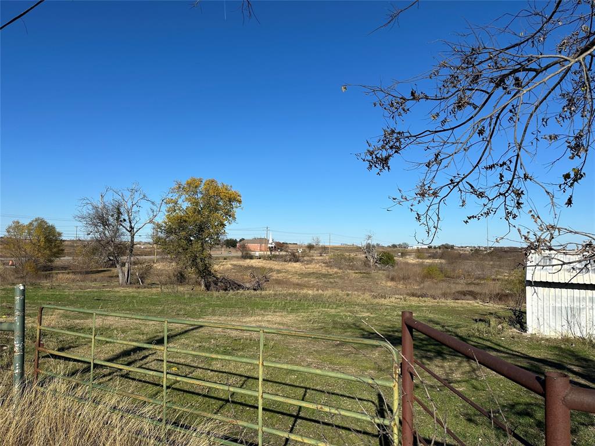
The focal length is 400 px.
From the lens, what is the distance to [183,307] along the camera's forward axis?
1692 centimetres

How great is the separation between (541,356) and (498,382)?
124 inches

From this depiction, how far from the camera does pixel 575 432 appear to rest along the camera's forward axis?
5625 millimetres

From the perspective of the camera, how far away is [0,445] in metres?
3.25

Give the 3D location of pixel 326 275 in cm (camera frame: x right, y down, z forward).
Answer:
(292, 534, 4094)

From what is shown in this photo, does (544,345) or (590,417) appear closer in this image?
(590,417)

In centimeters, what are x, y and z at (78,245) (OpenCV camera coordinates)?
(-1923, 201, 3534)

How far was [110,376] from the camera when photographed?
7004 mm

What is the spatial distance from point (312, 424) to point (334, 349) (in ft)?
16.3

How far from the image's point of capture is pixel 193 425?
12.5ft

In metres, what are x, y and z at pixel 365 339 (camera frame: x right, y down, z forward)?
(0.54, 0.92, 3.18)

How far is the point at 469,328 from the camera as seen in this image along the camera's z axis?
537 inches

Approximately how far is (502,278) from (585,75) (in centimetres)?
2788

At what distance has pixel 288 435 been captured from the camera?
326 centimetres

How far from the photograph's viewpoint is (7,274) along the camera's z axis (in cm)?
3203

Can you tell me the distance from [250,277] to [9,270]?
19639 millimetres

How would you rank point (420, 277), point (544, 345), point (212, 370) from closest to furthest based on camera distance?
point (212, 370)
point (544, 345)
point (420, 277)

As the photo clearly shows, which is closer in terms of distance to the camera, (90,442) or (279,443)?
(90,442)

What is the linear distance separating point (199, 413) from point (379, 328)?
394 inches

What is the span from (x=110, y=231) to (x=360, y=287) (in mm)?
19835

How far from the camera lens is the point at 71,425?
3473 millimetres

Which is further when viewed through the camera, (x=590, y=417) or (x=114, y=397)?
(x=590, y=417)

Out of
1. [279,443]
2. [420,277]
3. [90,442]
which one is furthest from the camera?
[420,277]
